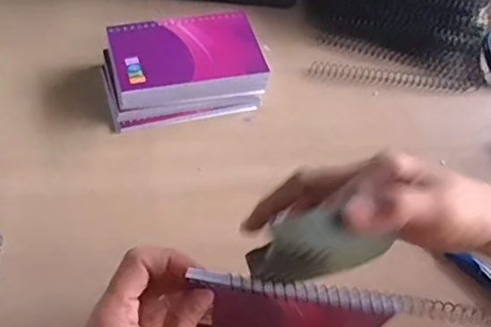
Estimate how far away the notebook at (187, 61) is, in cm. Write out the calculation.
Edges: (111, 70), (261, 49)
Actual size ≈ 13.3 cm
Size in pixels = √((261 − 111)² + (70 − 49)²) = 151 px
Focal length ≈ 560 px
Distance from the camera = focal length × actual size ÷ size in pixels = 560 × 13.3 ÷ 151 = 49.3 cm
